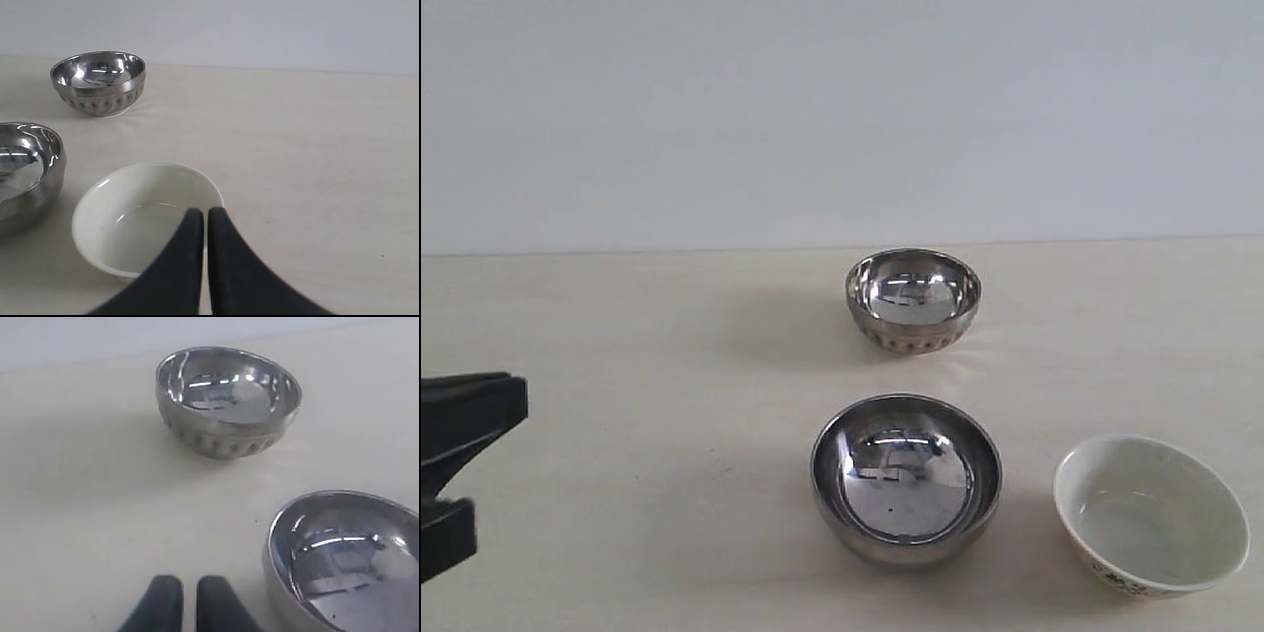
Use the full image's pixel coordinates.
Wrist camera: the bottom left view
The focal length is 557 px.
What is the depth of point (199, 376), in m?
0.593
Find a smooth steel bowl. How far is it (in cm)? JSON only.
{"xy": [371, 577], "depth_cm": 42.0}
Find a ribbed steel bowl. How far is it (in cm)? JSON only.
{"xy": [228, 400], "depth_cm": 58.6}
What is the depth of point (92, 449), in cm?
54.4
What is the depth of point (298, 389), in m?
0.562
